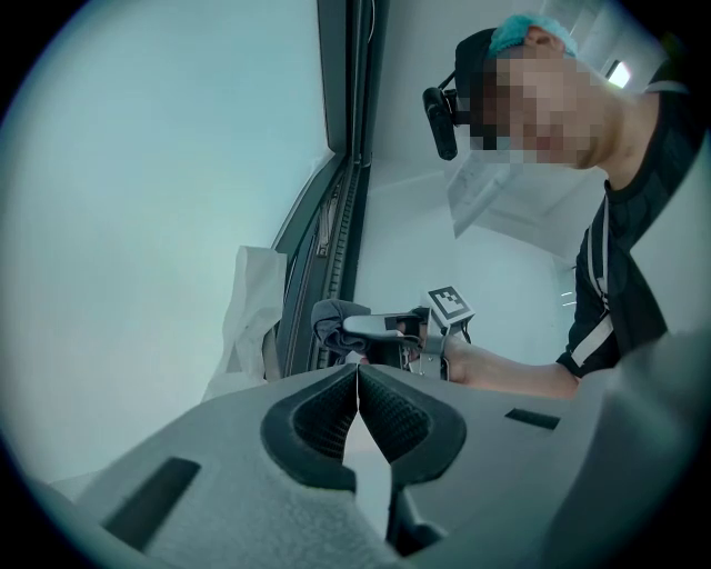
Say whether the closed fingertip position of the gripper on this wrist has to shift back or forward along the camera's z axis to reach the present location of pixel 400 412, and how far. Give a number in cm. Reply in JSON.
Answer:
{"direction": "back", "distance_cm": 4.3}

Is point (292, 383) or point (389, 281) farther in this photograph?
point (389, 281)

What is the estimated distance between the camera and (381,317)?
0.747ft

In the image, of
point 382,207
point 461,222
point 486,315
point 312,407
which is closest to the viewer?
point 312,407

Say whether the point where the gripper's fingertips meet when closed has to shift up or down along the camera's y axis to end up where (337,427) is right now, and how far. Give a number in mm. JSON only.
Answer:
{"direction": "down", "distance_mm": 32}

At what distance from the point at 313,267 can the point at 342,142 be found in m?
0.35

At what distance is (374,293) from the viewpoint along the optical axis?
36.3 cm

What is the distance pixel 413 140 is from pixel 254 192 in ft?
1.65

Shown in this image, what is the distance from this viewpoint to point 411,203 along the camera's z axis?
0.44 m

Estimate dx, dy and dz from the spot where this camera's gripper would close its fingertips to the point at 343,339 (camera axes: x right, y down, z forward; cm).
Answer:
(-2.4, 2.5, 11.4)

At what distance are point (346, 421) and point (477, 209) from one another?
126.1 cm

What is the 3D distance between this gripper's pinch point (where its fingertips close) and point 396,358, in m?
0.15

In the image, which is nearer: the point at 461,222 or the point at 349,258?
the point at 349,258

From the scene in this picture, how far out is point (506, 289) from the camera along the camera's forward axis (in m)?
1.44

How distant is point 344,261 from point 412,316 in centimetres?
18.9

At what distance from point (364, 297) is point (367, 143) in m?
0.40

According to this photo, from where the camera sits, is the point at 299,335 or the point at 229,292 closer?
the point at 229,292

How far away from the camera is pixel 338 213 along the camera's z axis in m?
0.37

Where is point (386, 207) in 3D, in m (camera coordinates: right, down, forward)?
(0.084, -0.208, 0.435)

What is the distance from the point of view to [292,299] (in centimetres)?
32.8

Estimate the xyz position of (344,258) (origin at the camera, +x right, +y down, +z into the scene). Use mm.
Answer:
(-22, -51, 346)

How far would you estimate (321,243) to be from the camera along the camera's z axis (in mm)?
351

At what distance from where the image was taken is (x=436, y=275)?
1.231 ft

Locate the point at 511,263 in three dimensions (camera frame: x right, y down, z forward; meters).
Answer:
(1.856, -0.221, 1.562)

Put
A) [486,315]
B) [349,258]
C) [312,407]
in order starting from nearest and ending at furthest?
[312,407] < [349,258] < [486,315]

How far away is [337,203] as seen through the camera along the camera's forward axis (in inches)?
15.07

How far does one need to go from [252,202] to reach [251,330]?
20.0 centimetres
